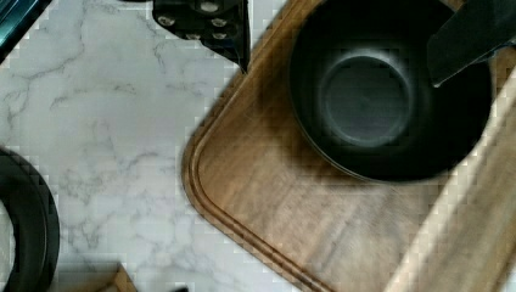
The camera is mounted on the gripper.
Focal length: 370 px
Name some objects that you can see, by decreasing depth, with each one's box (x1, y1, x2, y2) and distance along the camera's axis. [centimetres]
black round pan: [290, 0, 493, 181]; 36.5 cm
wooden tray: [183, 0, 516, 292]; 35.1 cm
black round pan: [0, 147, 60, 292]; 32.9 cm

